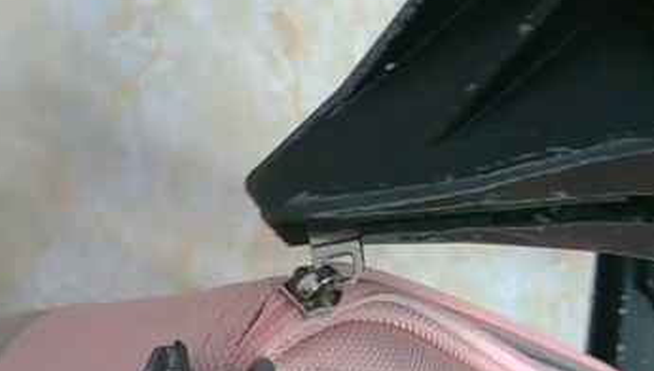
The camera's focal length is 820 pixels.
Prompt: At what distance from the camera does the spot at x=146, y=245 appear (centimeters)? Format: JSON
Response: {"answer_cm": 24.5}

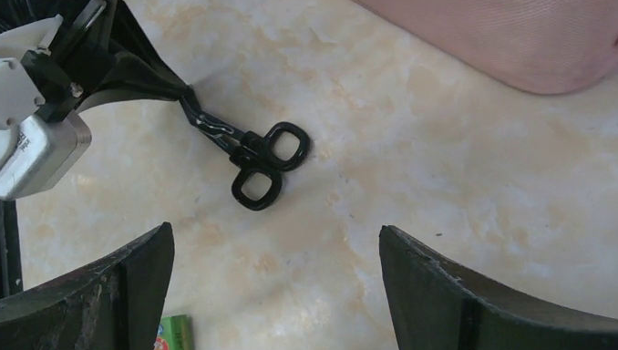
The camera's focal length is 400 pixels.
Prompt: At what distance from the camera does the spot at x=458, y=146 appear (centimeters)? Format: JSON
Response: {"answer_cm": 22.7}

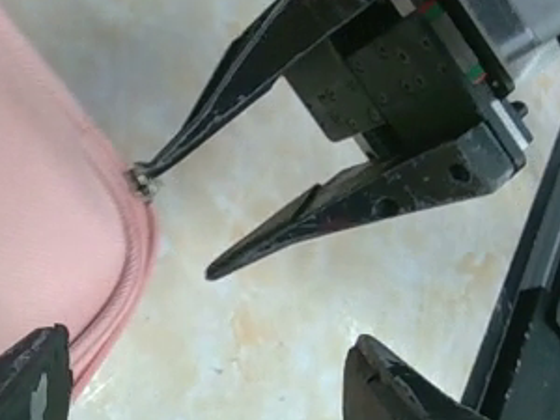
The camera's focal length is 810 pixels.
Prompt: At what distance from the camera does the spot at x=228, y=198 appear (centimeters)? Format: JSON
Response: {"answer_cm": 42.8}

